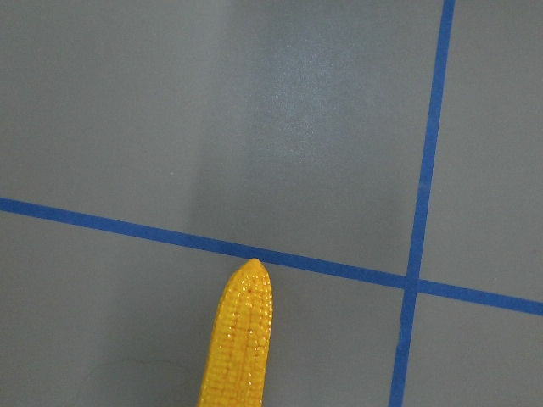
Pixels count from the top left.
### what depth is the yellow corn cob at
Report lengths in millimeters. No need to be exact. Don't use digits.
two hundred fifty millimetres

